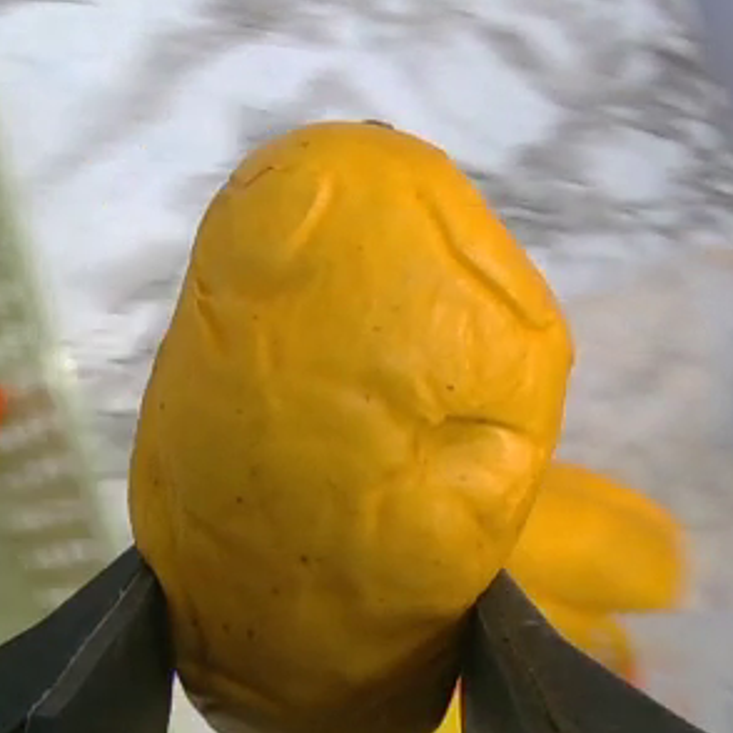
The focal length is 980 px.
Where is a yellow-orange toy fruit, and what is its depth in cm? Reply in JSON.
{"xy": [347, 437], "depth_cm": 11.0}
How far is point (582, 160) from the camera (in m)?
0.618
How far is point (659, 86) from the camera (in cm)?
68.1
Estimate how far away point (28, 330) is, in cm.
31.5
